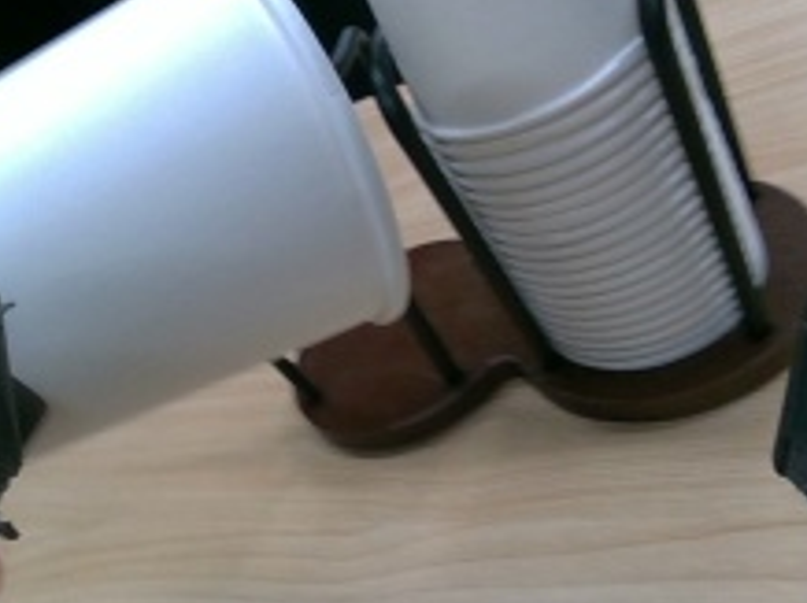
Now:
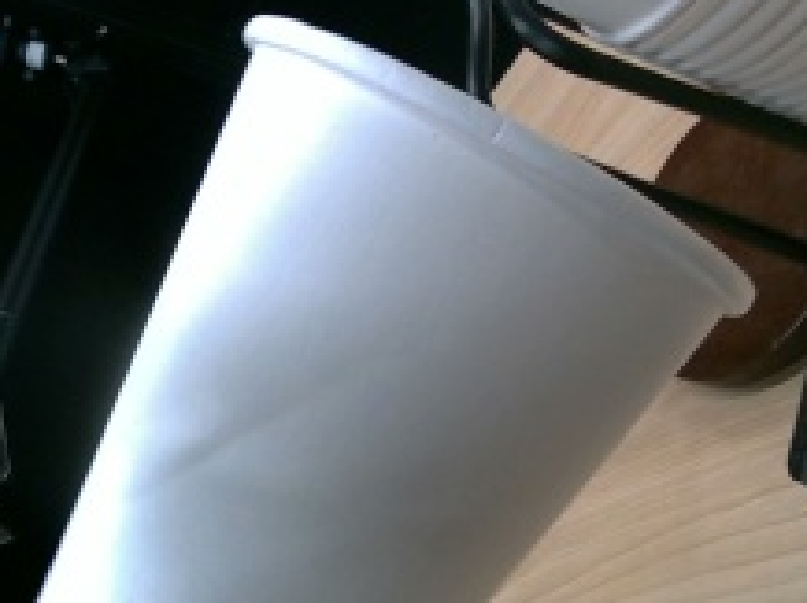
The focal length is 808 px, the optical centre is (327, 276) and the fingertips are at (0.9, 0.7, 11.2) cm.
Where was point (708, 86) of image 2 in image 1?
[467, 207]
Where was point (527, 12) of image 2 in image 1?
[386, 69]
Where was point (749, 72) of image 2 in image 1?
[497, 212]
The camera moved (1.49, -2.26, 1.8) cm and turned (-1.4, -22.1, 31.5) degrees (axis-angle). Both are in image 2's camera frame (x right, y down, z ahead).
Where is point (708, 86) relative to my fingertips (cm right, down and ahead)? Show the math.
In image 1: (467, 207)
Lens distortion: small
Without the rotation = (467, 207) rotated by (1.4, 22.1, -31.5) degrees = (737, 12)
Shift in y = 12 - 86 = -74 px
Pixels from centre = 12 - 276 = -264 px
Depth = (focal length · move down - pixels from centre · move ahead) / shift = (808 · (-2.26) - (-264) · 1.8) / (-74) = (-1826.08 - (-475.2)) / (-74) = -1350.88 / (-74) = 18.3 cm
Right of the camera = (x - centre x) · depth / focal length = (708 - 327) · 18.3 / 808 = 8.6 cm
Down from the camera = (y - centre y) · depth / focal length = (86 - 276) · 18.3 / 808 = -4.3 cm
Offset = (right, down, depth) - fingertips = (8.6, -4.3, 18.3) - (0.9, 0.7, 11.2) = (7.7, -5.0, 7.1) cm
Would closing now pinch that exact spot? no
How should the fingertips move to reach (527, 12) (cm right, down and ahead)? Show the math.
In image 1: (386, 69)
Lens distortion: small
Without the rotation = (386, 69) rotated by (1.4, 22.1, -31.5) degrees = (569, -57)
Shift in y = -57 - 12 = -69 px
Pixels from centre = -57 - 276 = -333 px
Depth = (focal length · move down - pixels from centre · move ahead) / shift = (808 · (-2.26) - (-333) · 1.8) / (-69) = (-1826.08 - (-599.4)) / (-69) = -1226.68 / (-69) = 17.8 cm
Right of the camera = (x - centre x) · depth / focal length = (527 - 327) · 17.8 / 808 = 4.4 cm
Down from the camera = (y - centre y) · depth / focal length = (12 - 276) · 17.8 / 808 = -5.8 cm
Offset = (right, down, depth) - fingertips = (4.4, -5.8, 17.8) - (0.9, 0.7, 11.2) = (3.5, -6.5, 6.6) cm
Would closing now pinch that exact spot? no
